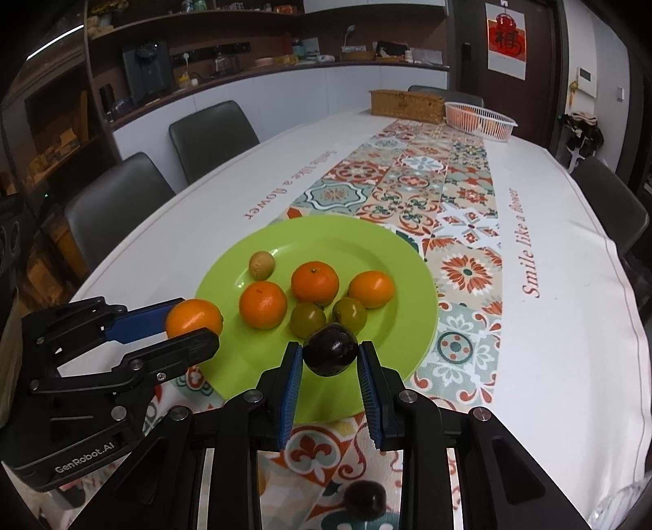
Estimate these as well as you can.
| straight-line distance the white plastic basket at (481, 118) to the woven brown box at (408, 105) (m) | 0.25 |
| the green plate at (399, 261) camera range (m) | 0.23 |
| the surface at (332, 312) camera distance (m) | 0.19 |
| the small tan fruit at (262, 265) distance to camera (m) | 0.24 |
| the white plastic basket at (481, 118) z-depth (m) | 0.55 |
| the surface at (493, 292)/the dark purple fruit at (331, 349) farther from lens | surface at (493, 292) |
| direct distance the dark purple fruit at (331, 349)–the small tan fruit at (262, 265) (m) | 0.15 |
